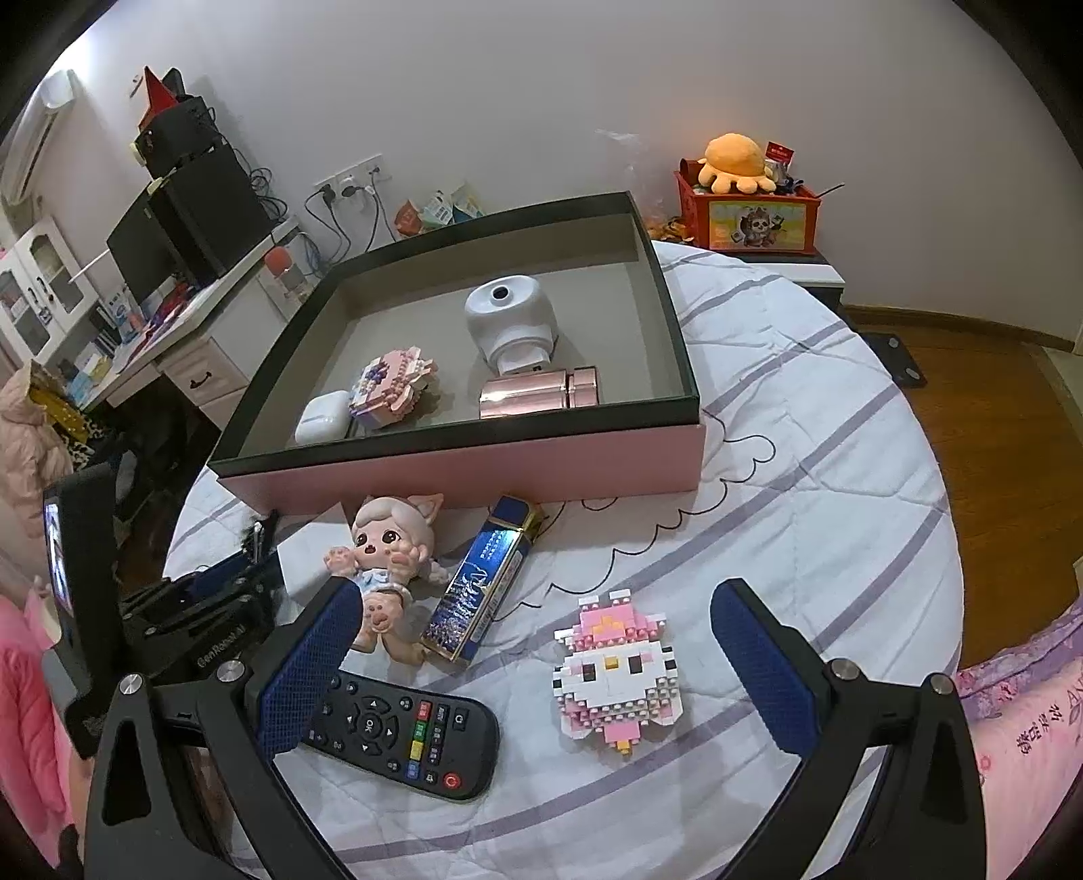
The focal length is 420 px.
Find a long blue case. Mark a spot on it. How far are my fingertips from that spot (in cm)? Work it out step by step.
Where the fingertips would meet: pixel (537, 579), depth: about 12.9 cm
Long blue case: pixel (483, 585), depth: about 16.9 cm
Ahead = object depth - fingertip depth = 16.9 - 12.9 = 4.0 cm
Right of the fingertips: about -2.2 cm
Down from the fingertips: about 1.4 cm
Distance = sqrt(ahead^2 + right^2 + down^2) = sqrt(4.0^2 + (-2.2)^2 + 1.4^2) = 4.8 cm
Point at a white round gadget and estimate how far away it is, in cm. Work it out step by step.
Location: (512, 317)
Opposite edges: (470, 336), (554, 314)
Size in pixels = sqrt((554 - 470)^2 + (336 - 314)^2) = 87 px
Real size: about 4.9 cm
Distance from the camera = focal length * real size / size in pixels = 420 * 4.9 / 87 = 23.7 cm
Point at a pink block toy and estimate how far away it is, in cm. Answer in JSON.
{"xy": [396, 390], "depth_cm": 23.5}
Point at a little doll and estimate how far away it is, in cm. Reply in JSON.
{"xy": [385, 562], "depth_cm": 16.4}
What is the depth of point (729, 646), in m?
0.09
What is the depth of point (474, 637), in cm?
16.2
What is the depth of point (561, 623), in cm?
16.3
